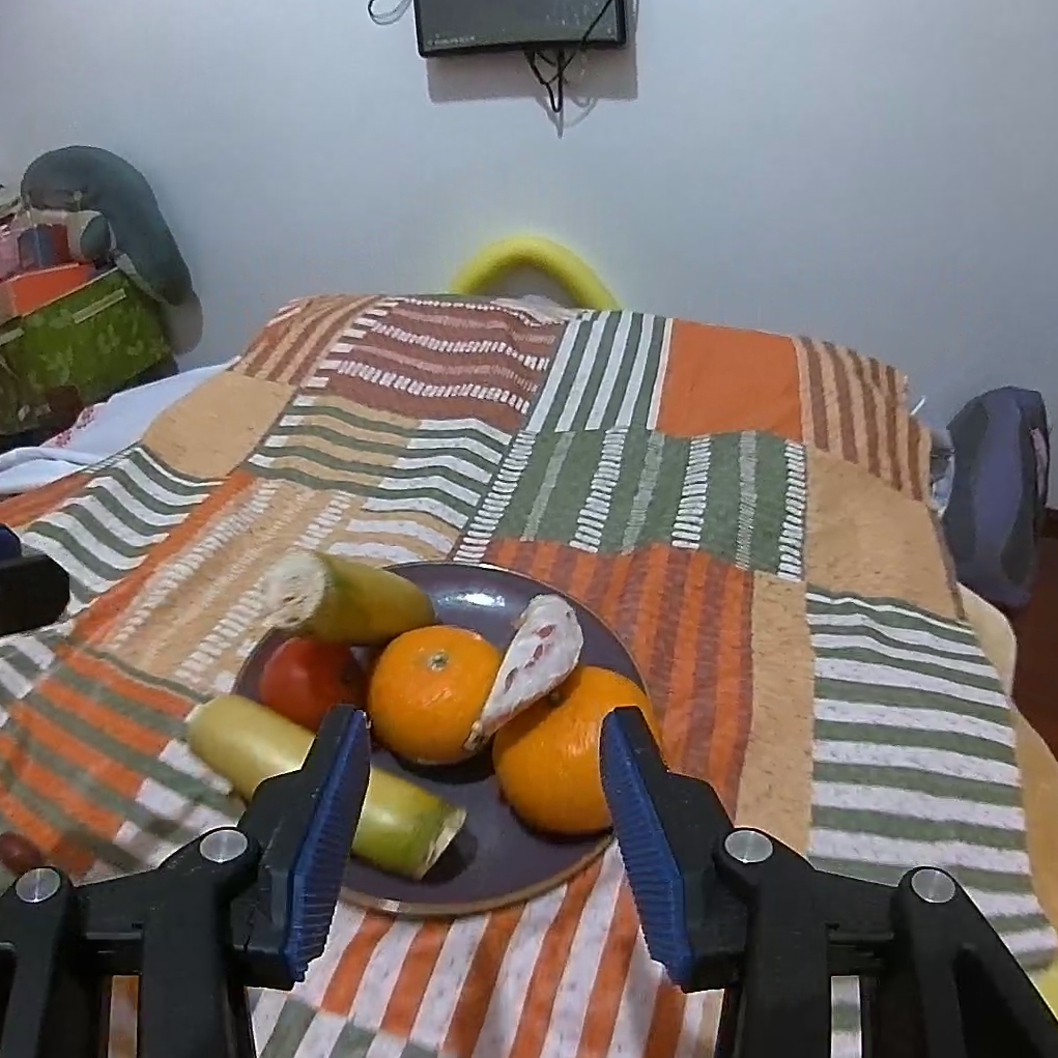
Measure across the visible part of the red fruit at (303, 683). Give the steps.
Physical size ≈ 4.6 cm
Edge pixels: (260, 675), (364, 695)
Apparent size = √((364 - 260)² + (695 - 675)²) = 106 px
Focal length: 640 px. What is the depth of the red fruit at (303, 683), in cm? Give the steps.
Depth = focal length · physical size / apparent size = 640 · 4.6 / 106 = 27.8 cm
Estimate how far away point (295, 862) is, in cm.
7.7
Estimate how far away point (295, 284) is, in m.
1.398
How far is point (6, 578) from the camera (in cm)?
12.5
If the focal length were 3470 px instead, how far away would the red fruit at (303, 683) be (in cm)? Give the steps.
Depth = focal length · physical size / apparent size = 3470 · 4.6 / 106 = 150.6 cm
